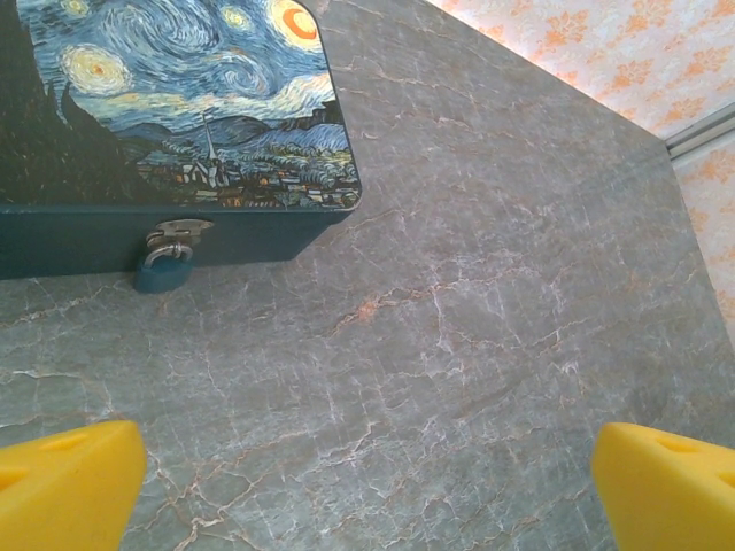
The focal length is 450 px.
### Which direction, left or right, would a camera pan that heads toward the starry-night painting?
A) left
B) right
A

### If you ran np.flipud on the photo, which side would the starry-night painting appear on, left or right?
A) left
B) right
A

